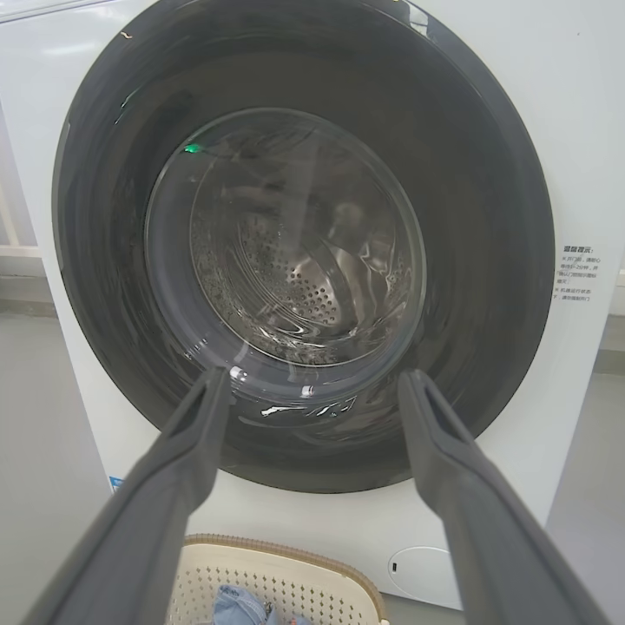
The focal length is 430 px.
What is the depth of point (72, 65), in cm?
37.4
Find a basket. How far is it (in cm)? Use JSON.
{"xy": [284, 573], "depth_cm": 47.3}
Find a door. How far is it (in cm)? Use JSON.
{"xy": [484, 260], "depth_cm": 31.0}
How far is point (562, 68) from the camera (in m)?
0.275
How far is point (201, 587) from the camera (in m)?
0.497
